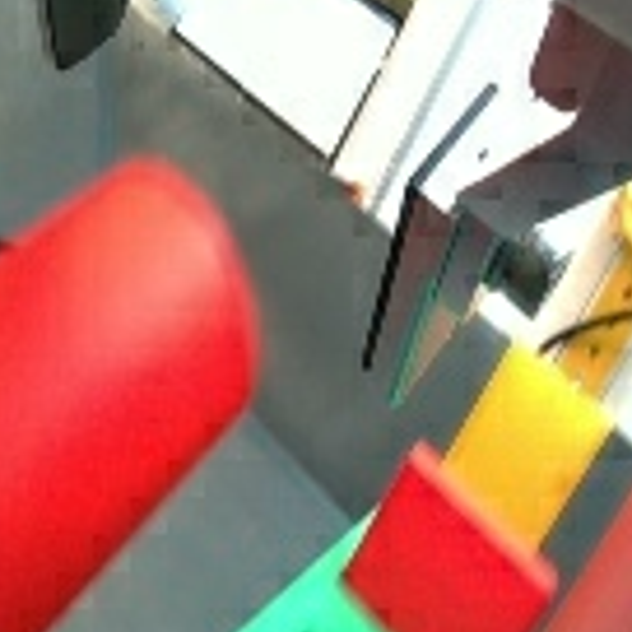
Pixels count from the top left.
### camera distance: the surface at <239, 587> less than the surface at <11, 206>?
A: Yes B: No
A

### camera distance: the surface at <397, 127> less than the surface at <443, 611>?
A: Yes B: No
B

### camera distance: the surface at <188, 95> less than the surface at <555, 429>?
A: No B: Yes
A

### The surface at <188, 95> to the surface at <11, 206>, how far?
A: 37 centimetres B: 73 centimetres C: 19 centimetres
C

### I'd like the distance from the camera to the surface at <309, 401>.
A: 14 centimetres B: 28 centimetres C: 55 centimetres D: 111 centimetres
C

### How much distance lies between the surface at <443, 611> and the surface at <309, 401>, point to point?
A: 56 centimetres B: 114 centimetres C: 27 centimetres D: 234 centimetres
C

